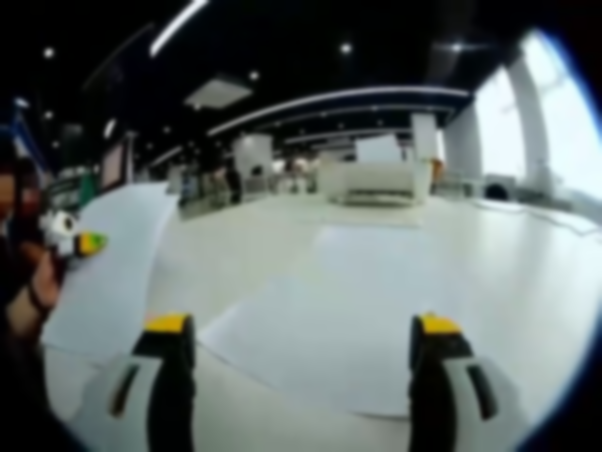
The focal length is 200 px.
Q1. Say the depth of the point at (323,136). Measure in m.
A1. 5.12

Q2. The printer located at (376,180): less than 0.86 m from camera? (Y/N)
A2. Y.

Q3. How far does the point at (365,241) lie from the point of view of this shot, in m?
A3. 0.32

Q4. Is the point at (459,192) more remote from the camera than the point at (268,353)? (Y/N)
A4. Y.

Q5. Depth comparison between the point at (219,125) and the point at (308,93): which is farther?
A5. point at (219,125)

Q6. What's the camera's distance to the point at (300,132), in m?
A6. 5.21

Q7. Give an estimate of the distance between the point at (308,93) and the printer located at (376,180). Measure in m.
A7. 3.86

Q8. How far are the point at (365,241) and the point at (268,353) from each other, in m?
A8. 0.25

